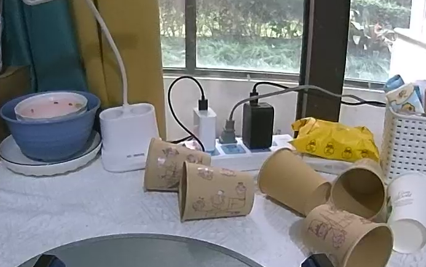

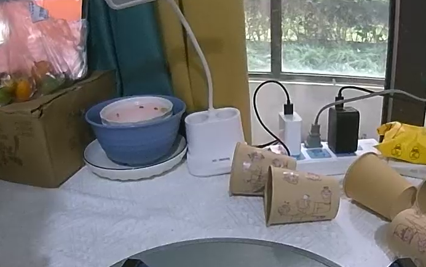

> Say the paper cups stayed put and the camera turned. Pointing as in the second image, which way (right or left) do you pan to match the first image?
Right
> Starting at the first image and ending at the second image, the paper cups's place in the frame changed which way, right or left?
Right
